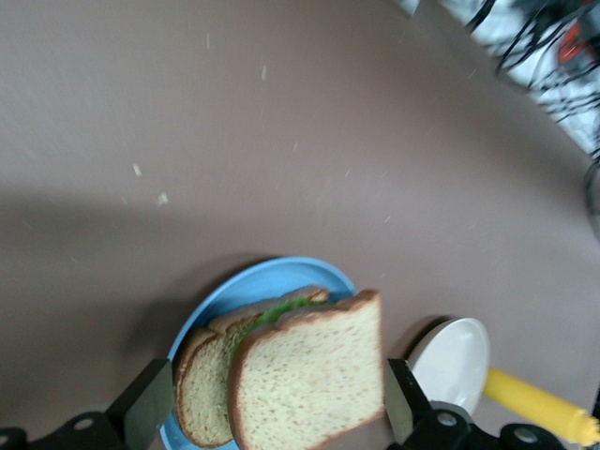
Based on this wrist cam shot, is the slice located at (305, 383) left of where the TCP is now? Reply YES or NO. NO.
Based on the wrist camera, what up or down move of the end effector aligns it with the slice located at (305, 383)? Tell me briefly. It's 5.8 centimetres down.
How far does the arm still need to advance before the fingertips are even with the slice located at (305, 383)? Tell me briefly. 9.3 centimetres forward.
